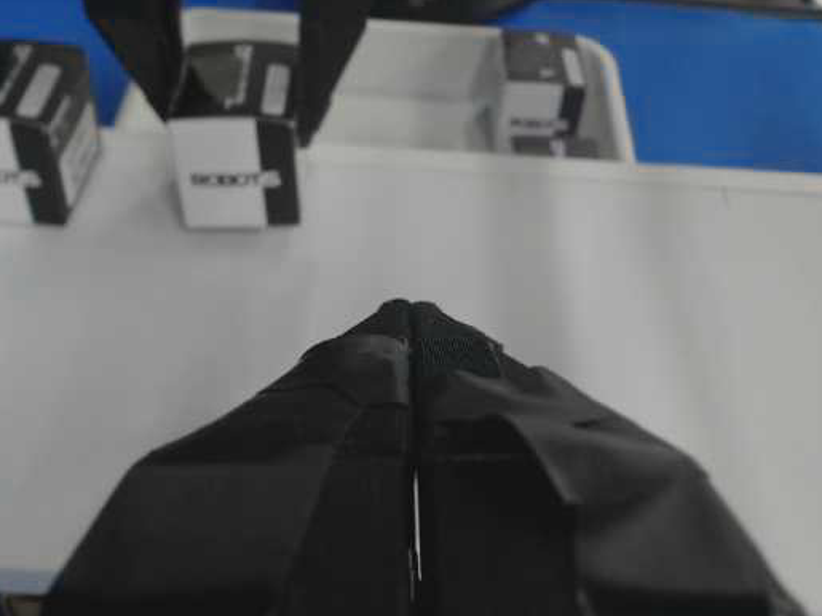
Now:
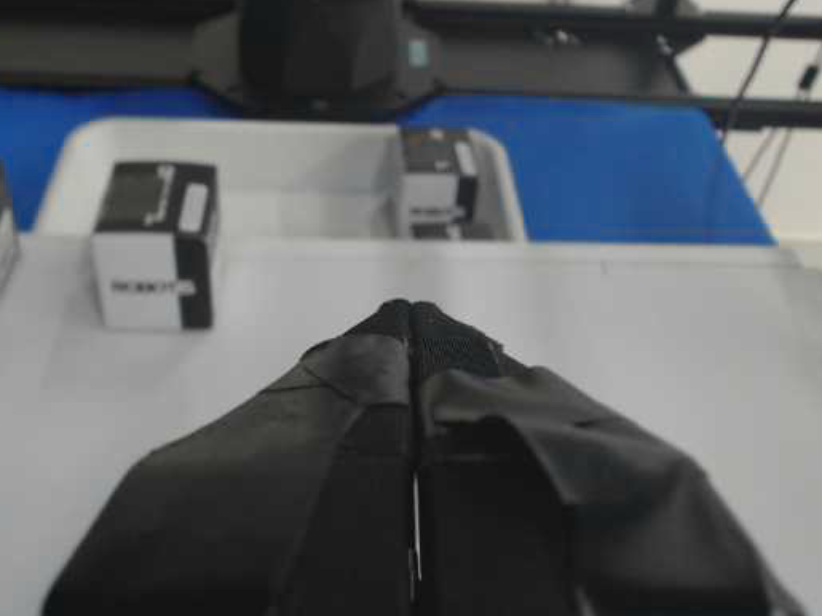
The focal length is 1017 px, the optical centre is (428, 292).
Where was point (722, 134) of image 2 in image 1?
out of view
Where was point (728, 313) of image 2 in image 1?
out of view
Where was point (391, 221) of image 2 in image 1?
[489, 132]
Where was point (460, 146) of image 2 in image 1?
[567, 53]
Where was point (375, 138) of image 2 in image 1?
[475, 40]
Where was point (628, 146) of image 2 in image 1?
[745, 60]
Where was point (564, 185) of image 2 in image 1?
[674, 100]
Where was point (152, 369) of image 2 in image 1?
[234, 280]
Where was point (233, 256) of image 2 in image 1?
[322, 162]
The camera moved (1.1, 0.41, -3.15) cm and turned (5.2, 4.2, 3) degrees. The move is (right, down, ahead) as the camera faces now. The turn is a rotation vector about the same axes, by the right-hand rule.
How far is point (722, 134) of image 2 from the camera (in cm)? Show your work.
Match in image 1: out of view, so can't triangulate
Estimated depth ≈ 77.7 cm
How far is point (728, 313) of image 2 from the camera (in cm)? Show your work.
Match in image 1: out of view, so can't triangulate
Estimated depth ≈ 50.1 cm
